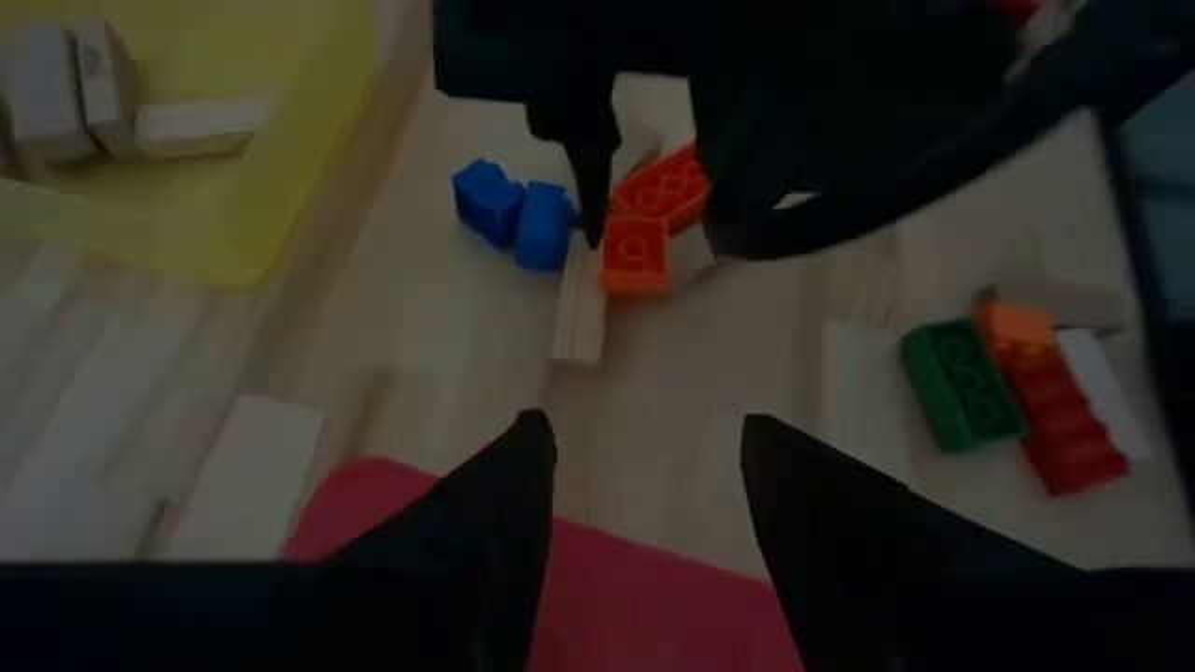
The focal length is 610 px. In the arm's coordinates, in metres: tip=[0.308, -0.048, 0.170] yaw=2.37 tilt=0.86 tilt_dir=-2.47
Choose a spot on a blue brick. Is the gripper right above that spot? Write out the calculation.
Blue brick: at (488, 195)
Spot straight below the gripper: (586, 550)
Error right in the picture ≈ -0.049 m
Error up in the picture ≈ 0.170 m
Picture right, in the arm's axes = (cos(yaw), sin(yaw)) = (cos(2.37), sin(2.37)) = (-0.717, 0.697)
Picture up, in the arm's axes = (-sin(yaw), cos(yaw)) = (-0.697, -0.717)
Move = error right · picture right + error up · picture up = -0.049 · (-0.717, 0.697) + 0.170 · (-0.697, -0.717) = (-0.083, -0.156) m
Goal = tip + move = (0.308, -0.048) + (-0.083, -0.156) = (0.225, -0.204) m
Length of the move = √((-0.083)² + (-0.156)²) = 0.177 m
Lined up (within 0.02 m)? 0.177 ≥ 0.02, so no
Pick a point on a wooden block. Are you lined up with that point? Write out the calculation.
Wooden block: at (105, 64)
Spot straight below the gripper: (586, 550)
Error right in the picture ≈ -0.249 m
Error up in the picture ≈ 0.234 m
Picture right, in the arm's axes = (cos(yaw), sin(yaw)) = (cos(2.37), sin(2.37)) = (-0.717, 0.697)
Picture up, in the arm's axes = (-sin(yaw), cos(yaw)) = (-0.697, -0.717)
Move = error right · picture right + error up · picture up = -0.249 · (-0.717, 0.697) + 0.234 · (-0.697, -0.717) = (0.015, -0.341) m
Goal = tip + move = (0.308, -0.048) + (0.015, -0.341) = (0.323, -0.389) m
Length of the move = √(0.015² + (-0.341)²) = 0.341 m
Lined up (within 0.02 m)? 0.341 ≥ 0.02, so no
